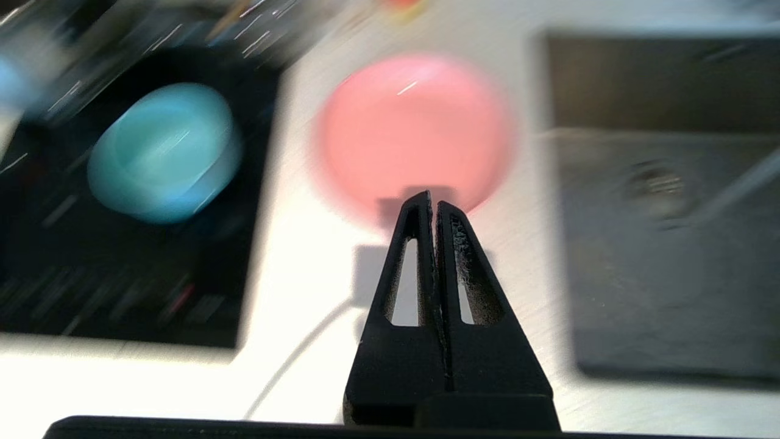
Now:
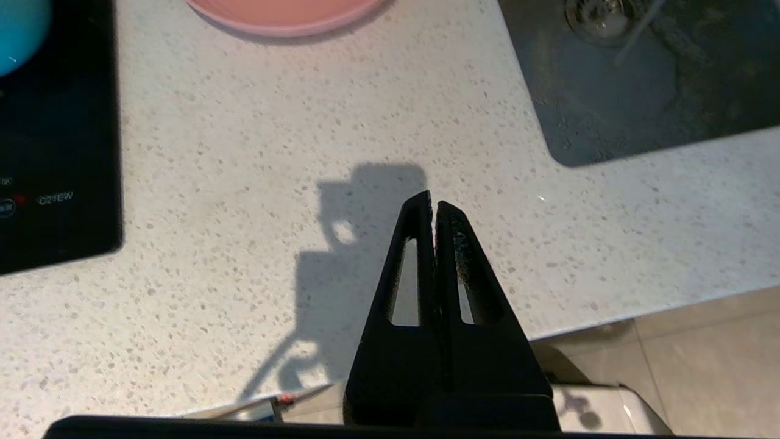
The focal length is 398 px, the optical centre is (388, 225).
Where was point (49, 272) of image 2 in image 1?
[201, 357]
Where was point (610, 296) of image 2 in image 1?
out of view
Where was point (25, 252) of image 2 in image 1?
[190, 338]
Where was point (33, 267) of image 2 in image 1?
[192, 351]
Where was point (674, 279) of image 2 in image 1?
out of view
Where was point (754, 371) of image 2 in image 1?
out of view
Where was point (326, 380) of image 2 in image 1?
out of view
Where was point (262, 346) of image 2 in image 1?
out of view
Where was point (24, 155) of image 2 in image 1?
[204, 264]
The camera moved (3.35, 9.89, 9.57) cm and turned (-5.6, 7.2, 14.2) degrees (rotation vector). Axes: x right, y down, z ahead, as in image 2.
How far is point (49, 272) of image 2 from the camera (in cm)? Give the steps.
Same point in image 1: (201, 357)
Lens distortion: small
Without the rotation = (201, 357) rotated by (5.6, -7.2, -14.2) degrees = (180, 371)
Shift in x = 180 − 49 = 131 px
Pixels from centre = 180 − 388 = -208 px
Depth = (focal length × move right − pixels from centre × move ahead) / shift = (398 × 3.35 − (-208) × 9.57) / 131 = (1333.3 − (-1990.56)) / 131 = 3323.86 / 131 = 25.4 cm
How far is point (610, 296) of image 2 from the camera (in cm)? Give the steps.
Same point in image 1: out of view, so can't triangulate
Estimated depth ≈ 25.3 cm
